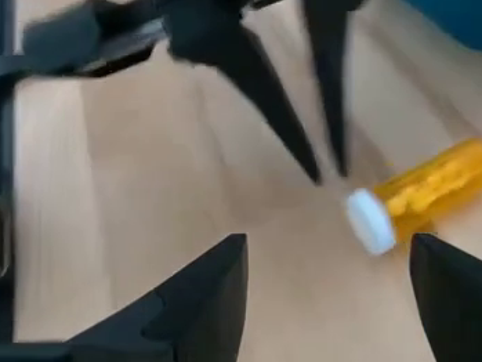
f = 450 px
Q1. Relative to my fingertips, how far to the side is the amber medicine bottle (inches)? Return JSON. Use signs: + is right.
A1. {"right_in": 1.9}

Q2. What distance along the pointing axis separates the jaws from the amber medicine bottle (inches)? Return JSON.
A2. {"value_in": 2.9}

